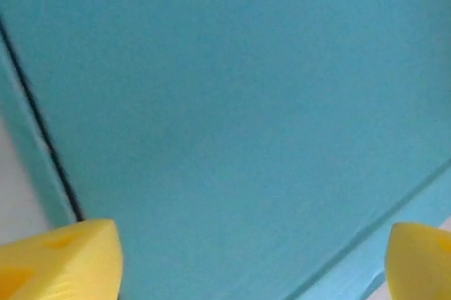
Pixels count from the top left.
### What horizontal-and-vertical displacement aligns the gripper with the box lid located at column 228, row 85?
Shift it 0.3in to the left and 0.4in up.

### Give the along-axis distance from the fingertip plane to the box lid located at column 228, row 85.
About 2.2in, forward only.

